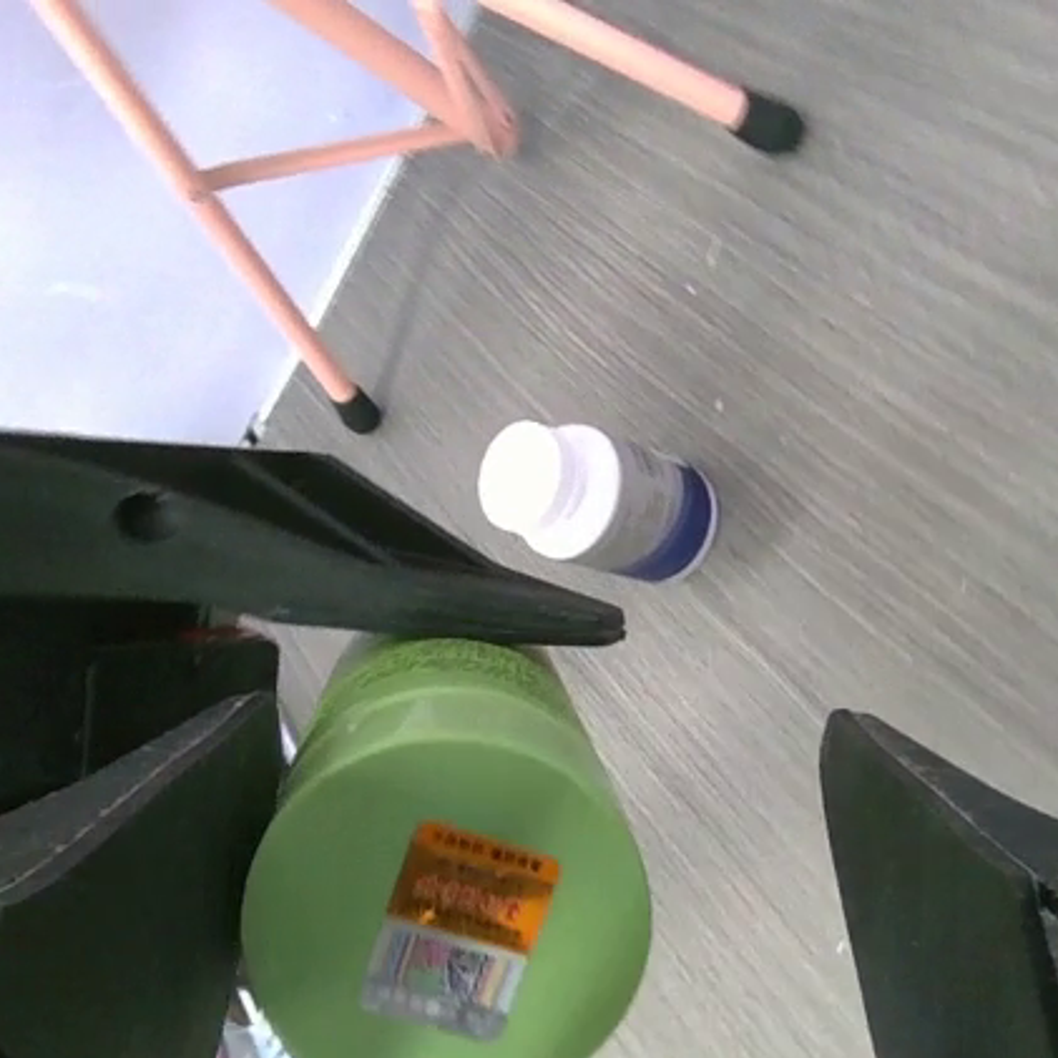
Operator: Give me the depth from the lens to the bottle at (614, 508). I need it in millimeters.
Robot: 384
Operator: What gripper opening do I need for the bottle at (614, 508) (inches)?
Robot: 2
